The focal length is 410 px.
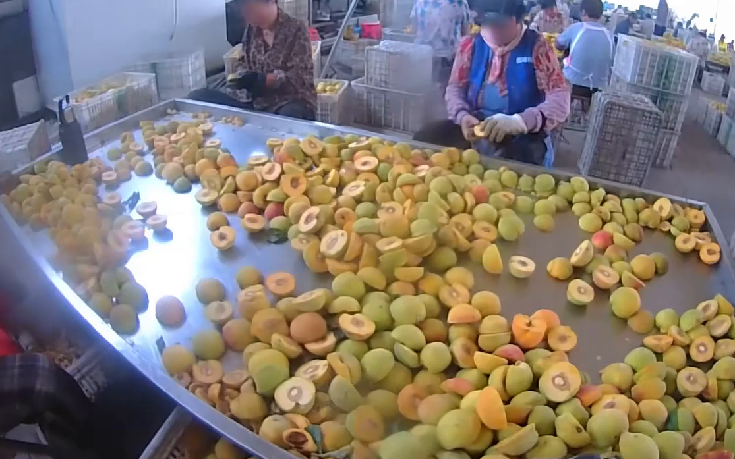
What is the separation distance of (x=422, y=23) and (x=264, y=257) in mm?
2682

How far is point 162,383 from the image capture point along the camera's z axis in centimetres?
55.5

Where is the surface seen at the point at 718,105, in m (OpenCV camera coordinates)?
(3.650, -1.142, 2.872)

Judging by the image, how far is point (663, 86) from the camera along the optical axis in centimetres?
197.7

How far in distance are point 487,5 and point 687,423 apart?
52.76 inches

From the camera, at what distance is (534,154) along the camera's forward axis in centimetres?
133.8

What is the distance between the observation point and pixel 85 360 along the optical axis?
0.735 metres

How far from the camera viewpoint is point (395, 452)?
46.0 cm

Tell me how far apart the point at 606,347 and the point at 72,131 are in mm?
1767

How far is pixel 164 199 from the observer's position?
1.122 m

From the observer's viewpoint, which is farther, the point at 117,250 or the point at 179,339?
the point at 117,250

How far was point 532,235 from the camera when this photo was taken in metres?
1.009

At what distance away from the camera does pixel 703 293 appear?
0.703 metres

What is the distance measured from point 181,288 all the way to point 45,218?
22.48 inches

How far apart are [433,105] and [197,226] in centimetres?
202.6

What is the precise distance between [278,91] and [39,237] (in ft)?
4.139

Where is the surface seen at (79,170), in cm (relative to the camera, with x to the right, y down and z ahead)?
(-104.7, -16.3, 117.7)

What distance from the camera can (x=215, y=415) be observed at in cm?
52.5

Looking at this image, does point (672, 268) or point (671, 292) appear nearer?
point (671, 292)

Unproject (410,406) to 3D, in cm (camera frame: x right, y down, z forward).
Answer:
(5.9, 26.8, 56.5)

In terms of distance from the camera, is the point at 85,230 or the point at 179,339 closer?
the point at 179,339
